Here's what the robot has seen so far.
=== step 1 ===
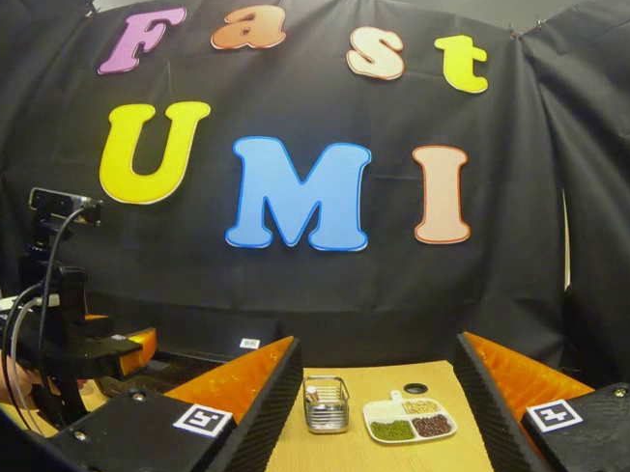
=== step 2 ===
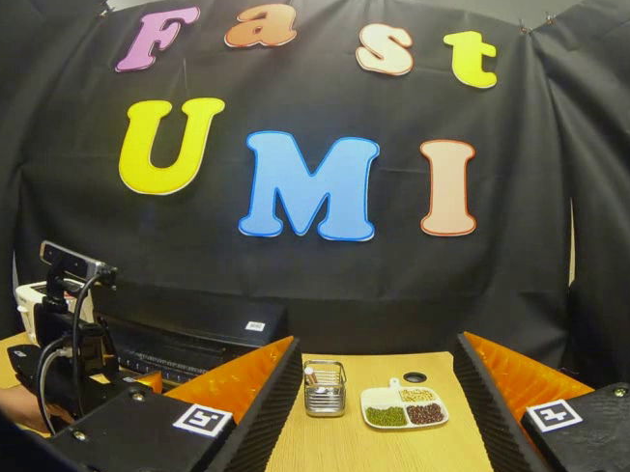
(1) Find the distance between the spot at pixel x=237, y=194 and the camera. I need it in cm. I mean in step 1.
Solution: 75.0 centimetres
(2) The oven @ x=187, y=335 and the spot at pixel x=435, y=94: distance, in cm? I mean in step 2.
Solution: 91.8 centimetres
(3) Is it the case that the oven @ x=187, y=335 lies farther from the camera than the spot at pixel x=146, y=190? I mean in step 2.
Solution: no
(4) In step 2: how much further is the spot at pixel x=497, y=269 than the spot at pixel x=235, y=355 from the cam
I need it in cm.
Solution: 31.8 centimetres
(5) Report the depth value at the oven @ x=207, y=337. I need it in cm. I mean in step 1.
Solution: 48.9 centimetres
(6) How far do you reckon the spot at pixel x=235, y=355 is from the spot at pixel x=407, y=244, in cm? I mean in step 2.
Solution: 52.2 centimetres
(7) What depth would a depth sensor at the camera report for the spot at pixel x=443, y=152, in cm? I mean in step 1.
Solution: 76.7 centimetres
